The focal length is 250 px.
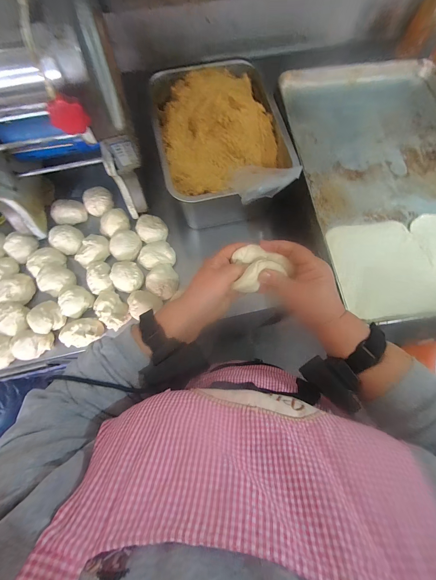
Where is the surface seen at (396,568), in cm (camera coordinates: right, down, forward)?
(9.9, 15.5, 13.6)

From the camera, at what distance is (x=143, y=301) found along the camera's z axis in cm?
52.3

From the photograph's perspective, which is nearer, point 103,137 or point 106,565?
point 106,565

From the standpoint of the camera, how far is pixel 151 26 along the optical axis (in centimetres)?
66.7

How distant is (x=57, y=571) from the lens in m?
0.13

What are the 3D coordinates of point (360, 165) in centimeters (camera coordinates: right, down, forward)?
(31.4, -27.3, 54.0)

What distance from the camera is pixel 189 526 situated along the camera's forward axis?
14.0 centimetres

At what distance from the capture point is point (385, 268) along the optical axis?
0.48 meters

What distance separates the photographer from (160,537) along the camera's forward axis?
0.14m

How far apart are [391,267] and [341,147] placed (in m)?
0.29

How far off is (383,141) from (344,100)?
132 millimetres

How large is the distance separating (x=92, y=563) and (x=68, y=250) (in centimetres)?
56.9

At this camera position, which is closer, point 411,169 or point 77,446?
point 77,446

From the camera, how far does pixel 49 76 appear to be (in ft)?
0.95

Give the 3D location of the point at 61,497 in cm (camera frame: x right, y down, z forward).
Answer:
(-10.4, 13.8, 16.3)

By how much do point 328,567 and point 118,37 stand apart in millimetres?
1083

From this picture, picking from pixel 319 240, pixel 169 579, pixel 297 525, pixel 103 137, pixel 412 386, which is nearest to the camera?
pixel 169 579

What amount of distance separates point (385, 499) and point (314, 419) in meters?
0.07

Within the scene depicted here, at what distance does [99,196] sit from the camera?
584 mm

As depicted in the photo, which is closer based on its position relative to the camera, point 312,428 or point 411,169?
point 312,428

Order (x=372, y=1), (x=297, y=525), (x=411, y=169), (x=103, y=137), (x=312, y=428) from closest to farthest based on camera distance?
1. (x=297, y=525)
2. (x=312, y=428)
3. (x=103, y=137)
4. (x=411, y=169)
5. (x=372, y=1)

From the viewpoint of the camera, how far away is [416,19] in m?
0.70
